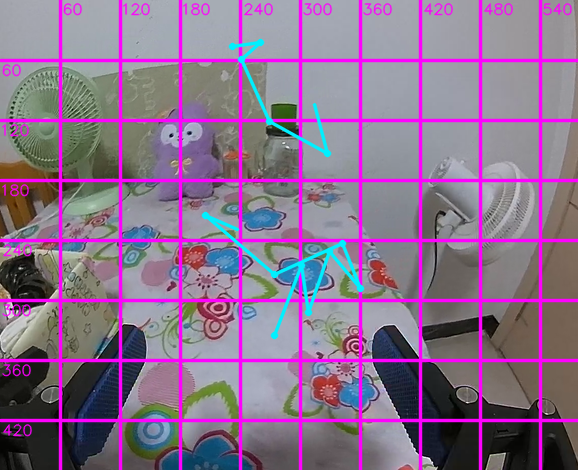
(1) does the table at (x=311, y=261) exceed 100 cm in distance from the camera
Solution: no
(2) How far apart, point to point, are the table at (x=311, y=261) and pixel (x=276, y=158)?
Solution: approximately 25.7 cm
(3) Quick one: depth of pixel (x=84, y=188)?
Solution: approximately 58.9 cm
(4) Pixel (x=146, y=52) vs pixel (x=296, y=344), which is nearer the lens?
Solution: pixel (x=296, y=344)
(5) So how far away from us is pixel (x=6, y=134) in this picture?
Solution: approximately 58.0 cm
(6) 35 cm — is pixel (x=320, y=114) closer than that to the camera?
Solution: no
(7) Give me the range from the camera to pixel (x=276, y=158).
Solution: approximately 61.7 cm
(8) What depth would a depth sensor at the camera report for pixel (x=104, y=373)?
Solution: approximately 7.5 cm
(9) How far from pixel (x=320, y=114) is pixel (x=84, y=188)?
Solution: approximately 57.3 cm
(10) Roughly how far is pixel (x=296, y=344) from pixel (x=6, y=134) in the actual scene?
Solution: approximately 92.6 cm
